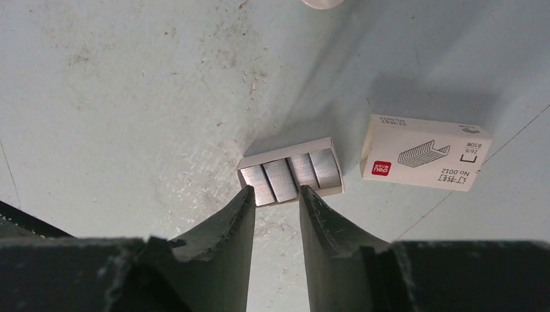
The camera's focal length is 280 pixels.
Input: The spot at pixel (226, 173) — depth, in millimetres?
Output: Around 176 millimetres.
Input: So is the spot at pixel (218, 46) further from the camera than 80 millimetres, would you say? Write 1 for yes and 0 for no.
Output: 1
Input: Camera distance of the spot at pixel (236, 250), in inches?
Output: It's 3.2 inches away.
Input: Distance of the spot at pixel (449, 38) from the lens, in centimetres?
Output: I'd estimate 12.5 centimetres.
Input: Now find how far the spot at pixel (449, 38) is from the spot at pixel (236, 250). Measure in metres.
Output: roughly 0.128 metres
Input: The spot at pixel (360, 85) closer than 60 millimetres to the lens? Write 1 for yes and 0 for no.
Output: 0
